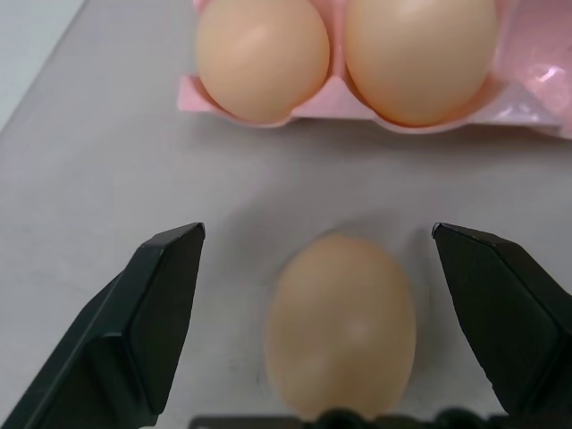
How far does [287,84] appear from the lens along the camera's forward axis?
9.5 cm

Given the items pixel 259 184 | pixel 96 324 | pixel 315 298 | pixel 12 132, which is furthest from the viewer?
pixel 12 132

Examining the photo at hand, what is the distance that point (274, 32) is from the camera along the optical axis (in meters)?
0.090

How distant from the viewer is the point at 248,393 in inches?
3.83

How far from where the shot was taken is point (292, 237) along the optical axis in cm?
11.3

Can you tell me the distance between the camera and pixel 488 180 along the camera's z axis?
10.6cm

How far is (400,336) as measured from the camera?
0.273 ft

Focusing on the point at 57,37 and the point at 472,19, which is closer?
the point at 472,19

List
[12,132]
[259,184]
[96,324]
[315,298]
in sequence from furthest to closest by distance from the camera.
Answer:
[12,132] > [259,184] > [315,298] > [96,324]

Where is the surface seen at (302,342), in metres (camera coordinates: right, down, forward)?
(0.004, 0.029, 0.081)

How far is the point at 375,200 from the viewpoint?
0.363 feet

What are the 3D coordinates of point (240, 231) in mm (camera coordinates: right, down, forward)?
(-15, 5, 115)

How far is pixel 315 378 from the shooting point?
7.7cm

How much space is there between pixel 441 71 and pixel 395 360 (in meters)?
0.071

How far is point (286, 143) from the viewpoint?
0.121m

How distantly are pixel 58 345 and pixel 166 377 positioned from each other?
2.4 centimetres

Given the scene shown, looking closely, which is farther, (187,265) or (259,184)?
(259,184)

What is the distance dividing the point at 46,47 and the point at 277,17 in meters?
0.129

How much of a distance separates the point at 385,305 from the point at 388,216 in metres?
0.033

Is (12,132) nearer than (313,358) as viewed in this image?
No

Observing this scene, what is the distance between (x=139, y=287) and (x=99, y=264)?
6.9 cm

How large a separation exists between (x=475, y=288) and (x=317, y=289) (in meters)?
0.037

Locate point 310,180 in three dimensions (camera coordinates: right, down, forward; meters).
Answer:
(0.008, -0.012, 0.116)
